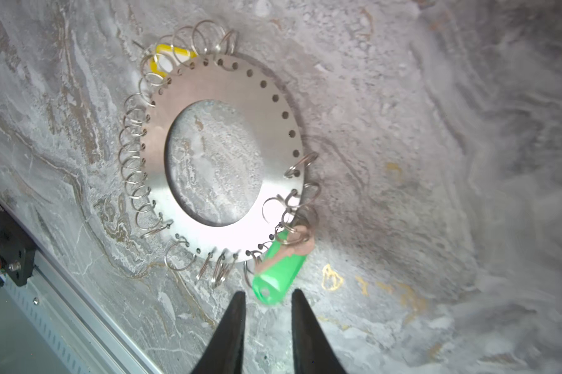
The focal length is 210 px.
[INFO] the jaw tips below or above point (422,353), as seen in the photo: above
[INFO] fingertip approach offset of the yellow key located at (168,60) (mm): 123
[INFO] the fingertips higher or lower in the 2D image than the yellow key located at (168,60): lower
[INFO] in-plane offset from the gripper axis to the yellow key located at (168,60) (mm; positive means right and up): (-74, 93)
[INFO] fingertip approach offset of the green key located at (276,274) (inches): 1
